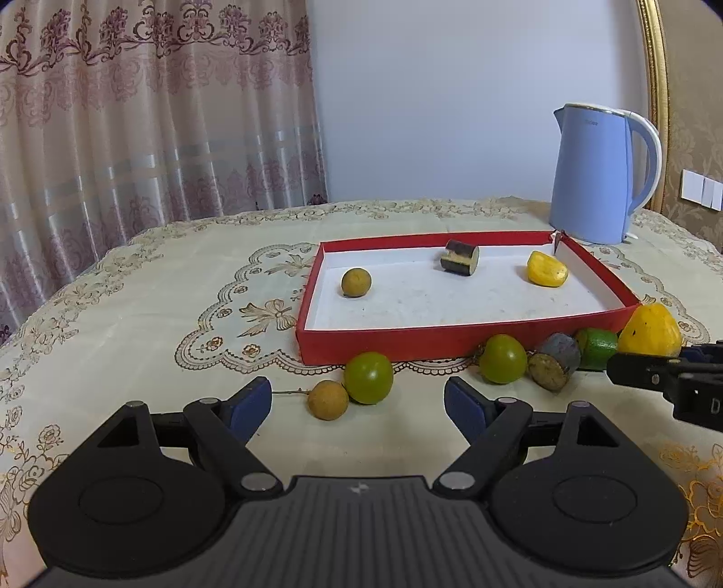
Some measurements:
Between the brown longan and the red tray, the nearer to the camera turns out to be the red tray.
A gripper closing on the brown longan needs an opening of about 3.0 cm.
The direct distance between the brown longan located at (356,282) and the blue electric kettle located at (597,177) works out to 43.4 cm.
